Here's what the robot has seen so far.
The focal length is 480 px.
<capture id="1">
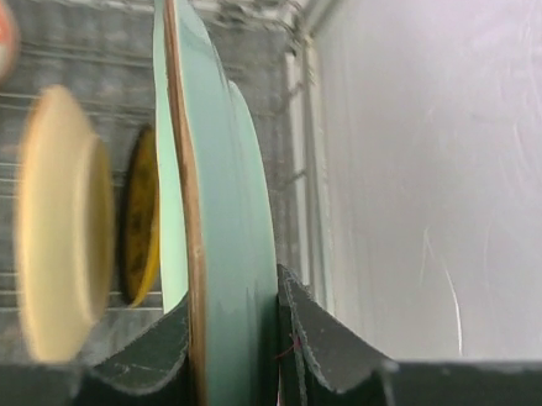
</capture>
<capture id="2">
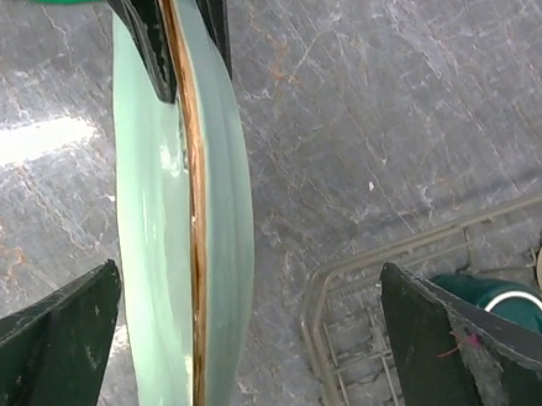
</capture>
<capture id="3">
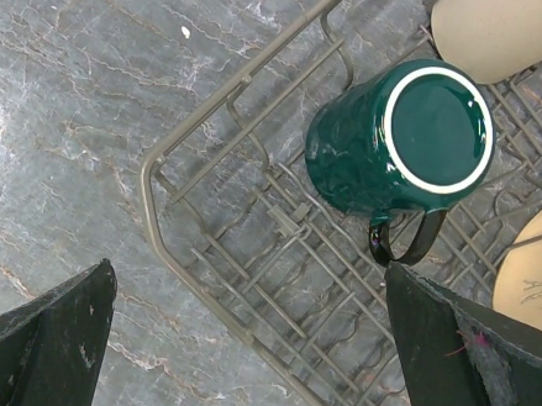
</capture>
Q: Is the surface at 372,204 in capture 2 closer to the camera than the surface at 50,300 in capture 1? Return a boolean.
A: False
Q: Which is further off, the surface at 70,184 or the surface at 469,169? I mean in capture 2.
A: The surface at 469,169.
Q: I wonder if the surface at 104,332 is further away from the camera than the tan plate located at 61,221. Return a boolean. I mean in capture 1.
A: True
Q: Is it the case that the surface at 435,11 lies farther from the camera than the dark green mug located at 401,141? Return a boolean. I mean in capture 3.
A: True
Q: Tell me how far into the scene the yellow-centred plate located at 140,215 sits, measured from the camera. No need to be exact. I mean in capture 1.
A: 435 mm.
